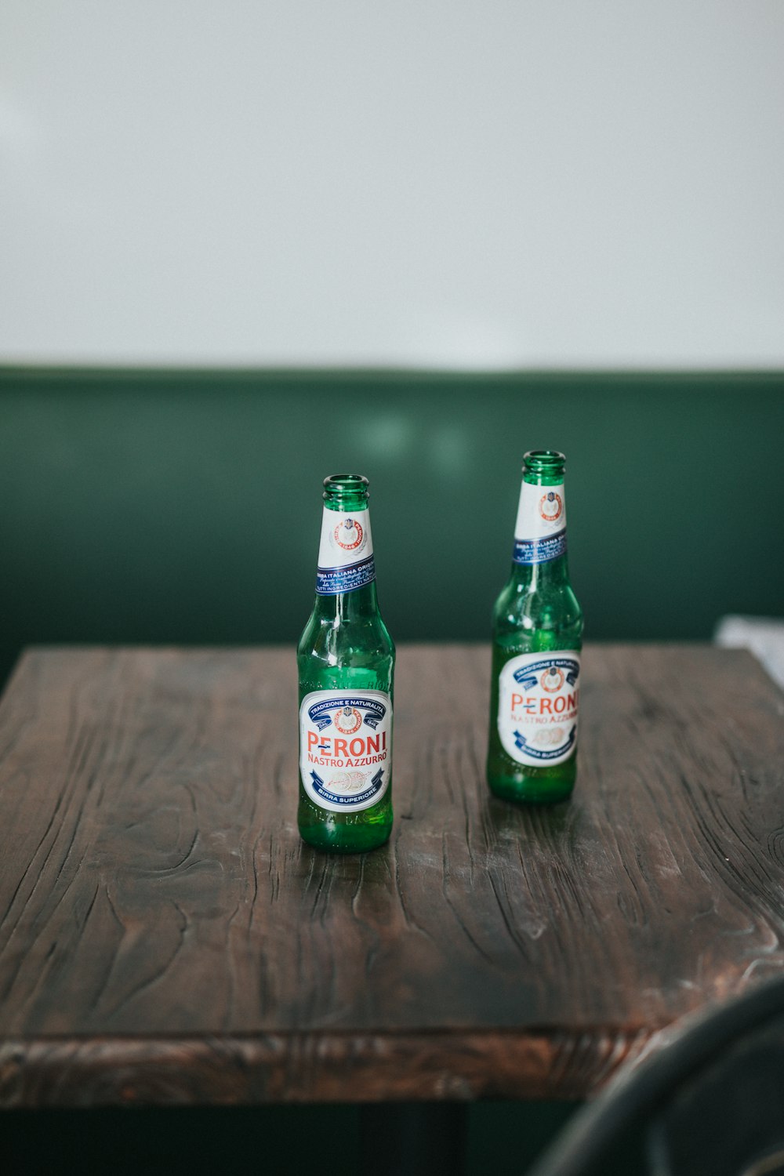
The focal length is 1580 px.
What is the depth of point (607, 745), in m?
1.160
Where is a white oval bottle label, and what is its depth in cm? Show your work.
Location: (346, 748)
Opposite edges: (345, 811), (347, 691)
Span in the image = sqrt((347 - 345)^2 + (811 - 691)^2) = 120 px
Real span: about 7.5 cm
Distance from the camera = focal length * real span / span in the image = 1580 * 7.5 / 120 = 98.8 cm
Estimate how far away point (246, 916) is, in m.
0.938
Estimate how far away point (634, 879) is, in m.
0.981
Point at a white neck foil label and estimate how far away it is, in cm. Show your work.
Location: (345, 552)
Opposite edges: (340, 592), (350, 512)
Span in the image = sqrt((350 - 340)^2 + (592 - 512)^2) = 81 px
Real span: about 4.9 cm
Distance from the camera = focal length * real span / span in the image = 1580 * 4.9 / 81 = 95.6 cm
